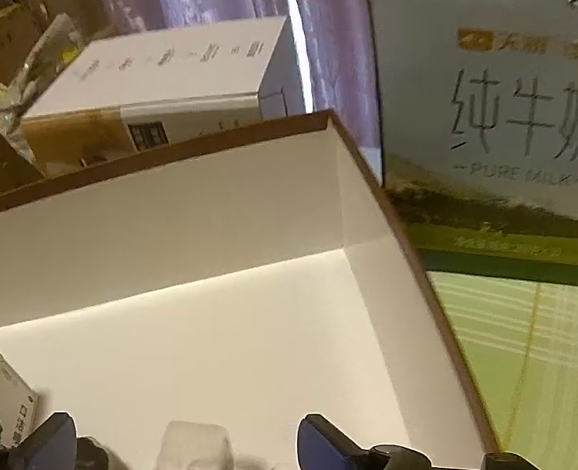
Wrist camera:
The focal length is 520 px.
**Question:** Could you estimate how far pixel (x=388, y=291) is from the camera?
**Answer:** 276 mm, roughly.

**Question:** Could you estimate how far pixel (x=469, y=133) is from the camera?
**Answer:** 281 mm, roughly.

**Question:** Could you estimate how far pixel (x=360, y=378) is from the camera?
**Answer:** 307 mm, roughly.

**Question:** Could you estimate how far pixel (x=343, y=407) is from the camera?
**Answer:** 295 mm, roughly.

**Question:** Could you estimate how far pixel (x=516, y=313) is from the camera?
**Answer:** 328 mm, roughly.

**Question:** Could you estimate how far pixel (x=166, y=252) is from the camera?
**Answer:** 353 mm, roughly.

